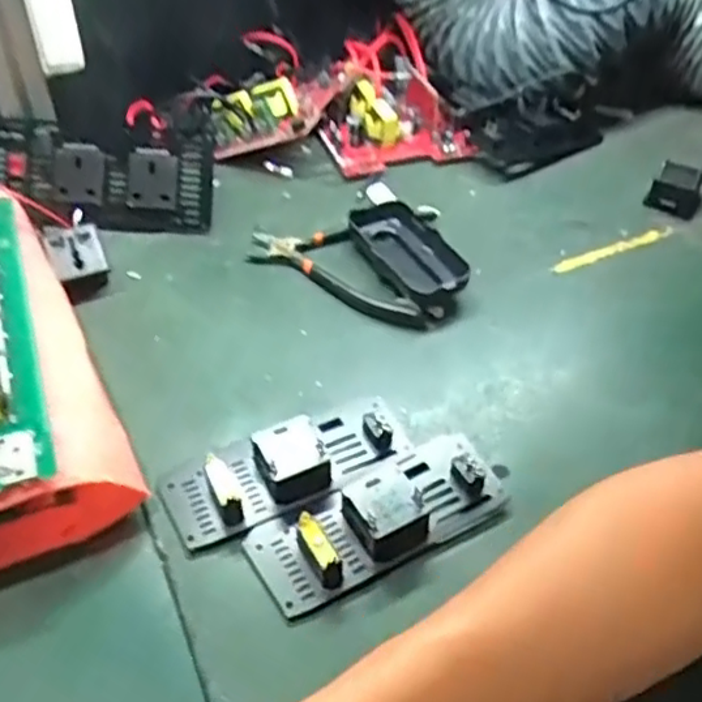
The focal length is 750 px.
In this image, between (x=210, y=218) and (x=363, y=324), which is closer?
(x=363, y=324)

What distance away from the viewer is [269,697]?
351 millimetres

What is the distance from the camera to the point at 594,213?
25.27 inches

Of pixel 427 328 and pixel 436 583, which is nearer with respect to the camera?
pixel 436 583

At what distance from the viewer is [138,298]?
539mm

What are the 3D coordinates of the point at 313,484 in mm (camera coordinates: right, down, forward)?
(-21, 75, 422)

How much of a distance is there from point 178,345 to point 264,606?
0.666ft

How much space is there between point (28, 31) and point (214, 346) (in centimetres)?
27.4

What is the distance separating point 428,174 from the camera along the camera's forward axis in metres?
0.655

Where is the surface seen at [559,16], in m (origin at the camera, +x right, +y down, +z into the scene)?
(0.170, -0.273, 0.609)

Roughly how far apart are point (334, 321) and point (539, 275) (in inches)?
6.75

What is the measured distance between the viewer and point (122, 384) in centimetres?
47.3

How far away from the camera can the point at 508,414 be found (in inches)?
18.91

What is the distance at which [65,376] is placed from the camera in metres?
0.415

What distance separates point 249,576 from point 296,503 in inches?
1.98

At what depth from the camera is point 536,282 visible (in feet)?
1.880

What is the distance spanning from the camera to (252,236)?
0.591 metres

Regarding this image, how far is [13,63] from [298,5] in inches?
10.37

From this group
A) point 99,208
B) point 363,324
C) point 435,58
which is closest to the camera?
point 363,324

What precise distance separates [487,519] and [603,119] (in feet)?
1.636

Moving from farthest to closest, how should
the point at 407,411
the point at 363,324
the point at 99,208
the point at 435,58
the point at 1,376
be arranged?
the point at 435,58 > the point at 99,208 > the point at 363,324 > the point at 407,411 > the point at 1,376

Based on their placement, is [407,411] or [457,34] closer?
[407,411]

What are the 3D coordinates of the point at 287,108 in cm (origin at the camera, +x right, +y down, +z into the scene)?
(-5.5, -21.0, 64.8)
